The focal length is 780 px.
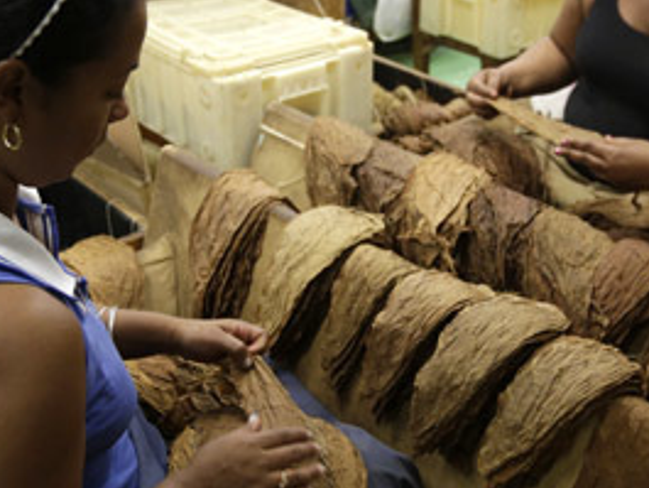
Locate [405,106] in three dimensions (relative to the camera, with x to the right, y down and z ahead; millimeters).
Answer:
(270, -449, 2616)

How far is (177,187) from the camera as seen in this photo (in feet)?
7.67

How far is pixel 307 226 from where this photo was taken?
1.80 m

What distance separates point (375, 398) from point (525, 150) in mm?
908

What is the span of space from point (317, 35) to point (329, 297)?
1.30 m

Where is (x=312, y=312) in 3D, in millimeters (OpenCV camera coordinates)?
(-26, 160, 1797)

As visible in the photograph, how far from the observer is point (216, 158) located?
8.66ft

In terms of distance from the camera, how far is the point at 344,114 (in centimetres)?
283

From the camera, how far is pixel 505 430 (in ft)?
4.66

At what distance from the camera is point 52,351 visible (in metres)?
0.90

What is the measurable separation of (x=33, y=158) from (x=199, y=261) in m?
0.92

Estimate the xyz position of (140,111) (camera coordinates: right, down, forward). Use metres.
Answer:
(-0.69, -0.49, 3.00)

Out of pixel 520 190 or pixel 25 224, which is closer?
pixel 25 224

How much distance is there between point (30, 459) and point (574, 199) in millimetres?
1589

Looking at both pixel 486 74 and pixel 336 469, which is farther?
pixel 486 74

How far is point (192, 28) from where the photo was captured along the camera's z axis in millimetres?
2877

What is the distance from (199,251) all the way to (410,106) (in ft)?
3.20

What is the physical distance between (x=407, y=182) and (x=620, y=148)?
51 cm

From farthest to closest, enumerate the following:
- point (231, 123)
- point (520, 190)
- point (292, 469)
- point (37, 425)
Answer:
point (231, 123), point (520, 190), point (292, 469), point (37, 425)

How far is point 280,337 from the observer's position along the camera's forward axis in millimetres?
1789

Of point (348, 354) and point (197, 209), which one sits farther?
point (197, 209)

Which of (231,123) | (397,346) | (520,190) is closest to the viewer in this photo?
(397,346)

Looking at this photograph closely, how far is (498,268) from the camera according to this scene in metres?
1.80
